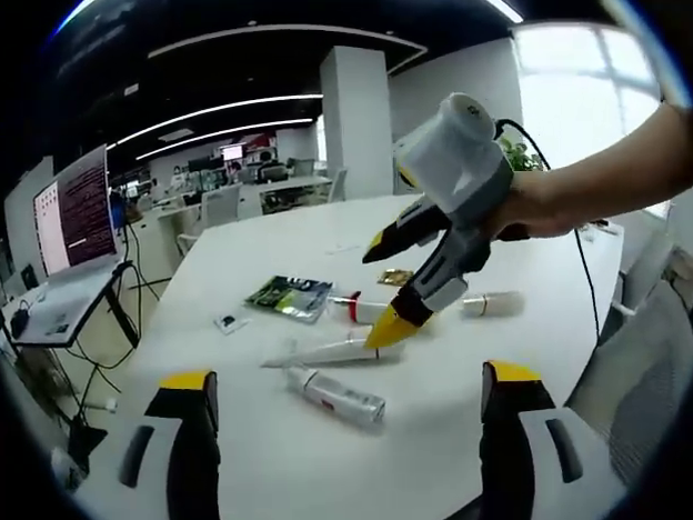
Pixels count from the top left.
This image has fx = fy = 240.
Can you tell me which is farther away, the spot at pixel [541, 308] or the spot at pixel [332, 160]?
The spot at pixel [332, 160]
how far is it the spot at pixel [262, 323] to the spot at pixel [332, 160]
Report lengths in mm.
Around 3132 mm
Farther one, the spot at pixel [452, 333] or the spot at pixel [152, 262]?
The spot at pixel [152, 262]
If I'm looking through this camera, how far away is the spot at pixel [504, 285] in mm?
Around 400 mm
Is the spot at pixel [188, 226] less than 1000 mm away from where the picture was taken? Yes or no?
No
